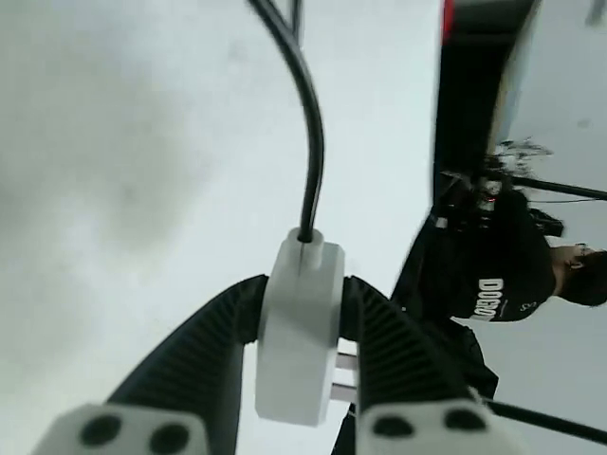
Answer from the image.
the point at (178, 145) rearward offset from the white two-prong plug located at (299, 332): 51 mm
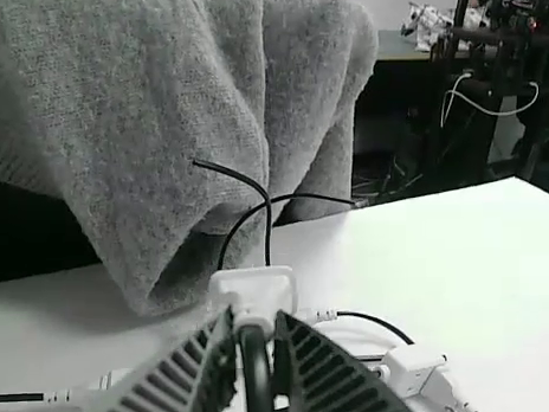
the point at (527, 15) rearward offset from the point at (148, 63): 1380 mm
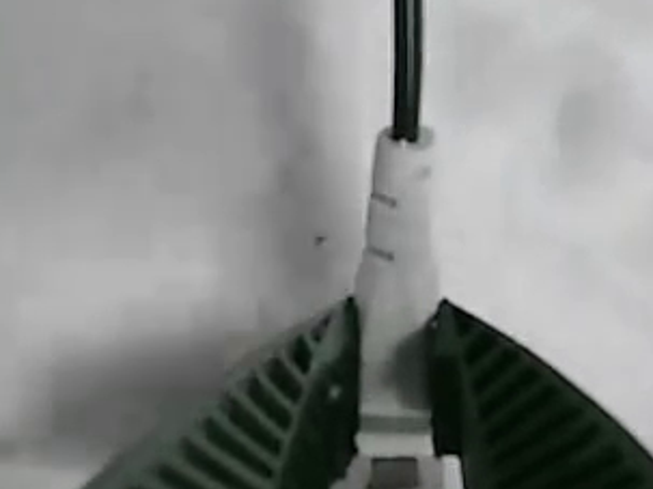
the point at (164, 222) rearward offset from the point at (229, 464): 41 mm
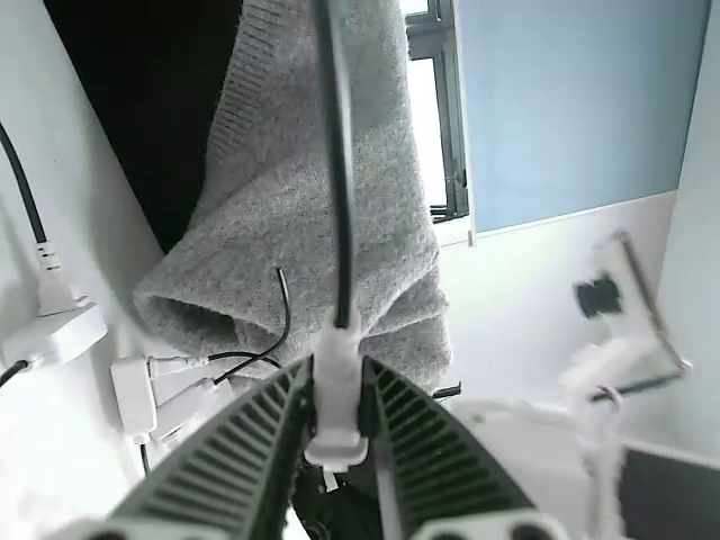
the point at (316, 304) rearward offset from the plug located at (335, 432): 199 mm
